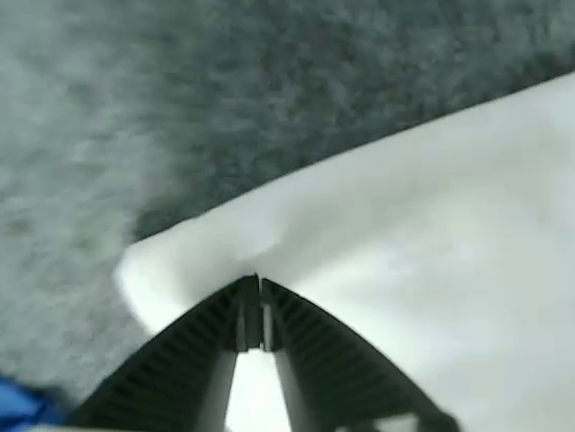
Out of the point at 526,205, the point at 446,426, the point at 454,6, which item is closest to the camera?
the point at 446,426

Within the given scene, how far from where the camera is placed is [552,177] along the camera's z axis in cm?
12.2

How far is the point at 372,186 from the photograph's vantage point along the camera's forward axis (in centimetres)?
12.1

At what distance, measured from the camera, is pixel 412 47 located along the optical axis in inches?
4.20

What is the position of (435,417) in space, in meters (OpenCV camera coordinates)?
(0.024, 0.032, 0.076)

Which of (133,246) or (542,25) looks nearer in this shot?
(542,25)

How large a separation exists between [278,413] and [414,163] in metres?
0.09

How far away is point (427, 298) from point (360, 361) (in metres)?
0.05

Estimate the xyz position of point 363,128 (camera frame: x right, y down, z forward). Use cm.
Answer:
(1.9, -2.1, 11.5)

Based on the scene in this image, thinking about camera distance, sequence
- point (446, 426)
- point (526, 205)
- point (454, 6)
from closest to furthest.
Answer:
point (446, 426) → point (454, 6) → point (526, 205)

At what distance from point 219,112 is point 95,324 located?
0.07 m

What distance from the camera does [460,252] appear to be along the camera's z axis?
0.13 m

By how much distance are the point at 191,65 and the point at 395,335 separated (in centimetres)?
9.3

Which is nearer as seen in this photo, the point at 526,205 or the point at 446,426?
the point at 446,426

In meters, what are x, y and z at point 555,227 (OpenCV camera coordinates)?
(0.073, 0.003, 0.129)

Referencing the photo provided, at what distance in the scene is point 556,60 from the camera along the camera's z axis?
4.30 inches

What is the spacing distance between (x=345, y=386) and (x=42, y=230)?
0.286ft

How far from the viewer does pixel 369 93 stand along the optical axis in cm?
11.1

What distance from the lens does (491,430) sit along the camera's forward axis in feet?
0.54

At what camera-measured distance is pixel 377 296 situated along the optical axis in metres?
0.13

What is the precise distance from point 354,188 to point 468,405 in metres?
0.09

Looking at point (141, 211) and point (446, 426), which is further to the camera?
point (141, 211)

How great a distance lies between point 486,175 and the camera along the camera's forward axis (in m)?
0.12
